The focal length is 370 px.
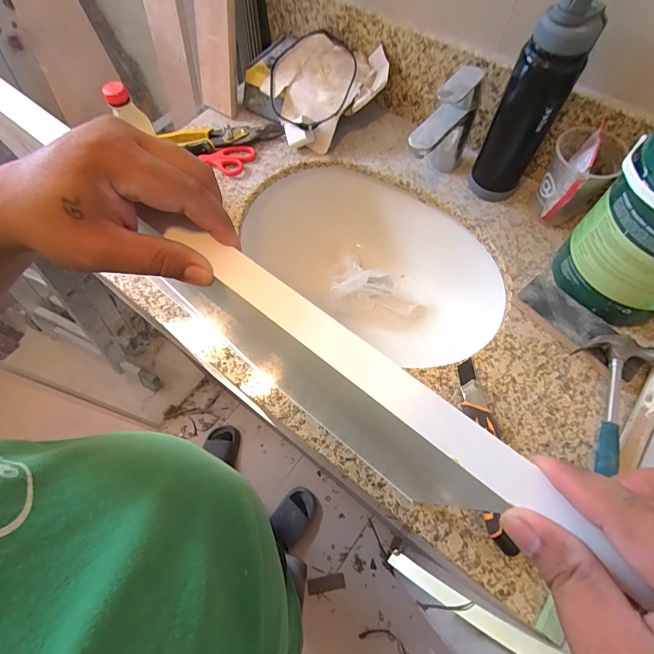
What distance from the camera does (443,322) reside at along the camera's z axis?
2.401 ft

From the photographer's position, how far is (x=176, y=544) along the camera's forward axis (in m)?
0.237

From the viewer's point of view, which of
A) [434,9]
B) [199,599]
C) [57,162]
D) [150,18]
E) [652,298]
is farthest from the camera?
[150,18]

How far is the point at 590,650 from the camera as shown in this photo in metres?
0.124

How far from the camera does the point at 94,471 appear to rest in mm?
257

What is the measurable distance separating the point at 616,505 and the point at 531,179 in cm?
64.3

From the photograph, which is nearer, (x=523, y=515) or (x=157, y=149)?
(x=523, y=515)

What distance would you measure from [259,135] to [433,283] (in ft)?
1.453

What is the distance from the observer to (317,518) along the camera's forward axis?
121.4 cm

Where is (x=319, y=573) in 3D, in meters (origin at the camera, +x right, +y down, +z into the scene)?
(-0.023, 0.768, 1.152)

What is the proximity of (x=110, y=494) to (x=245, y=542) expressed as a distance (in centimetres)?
10.9

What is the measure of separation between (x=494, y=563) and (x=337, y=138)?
2.296 ft

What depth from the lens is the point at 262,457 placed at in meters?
1.304

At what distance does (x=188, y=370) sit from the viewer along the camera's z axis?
1.480 meters

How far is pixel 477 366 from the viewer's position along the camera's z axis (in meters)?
0.509

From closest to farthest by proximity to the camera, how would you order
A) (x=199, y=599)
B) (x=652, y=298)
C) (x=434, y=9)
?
(x=199, y=599) → (x=652, y=298) → (x=434, y=9)

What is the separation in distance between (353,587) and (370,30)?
139.6cm

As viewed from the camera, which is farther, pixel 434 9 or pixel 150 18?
pixel 150 18

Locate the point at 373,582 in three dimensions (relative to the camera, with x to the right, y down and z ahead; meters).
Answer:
(0.142, 0.785, 1.136)

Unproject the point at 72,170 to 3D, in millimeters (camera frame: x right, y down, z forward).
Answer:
(-127, -78, 185)

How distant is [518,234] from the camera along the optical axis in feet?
1.964

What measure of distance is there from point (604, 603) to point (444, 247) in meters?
0.660

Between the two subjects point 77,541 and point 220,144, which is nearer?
point 77,541
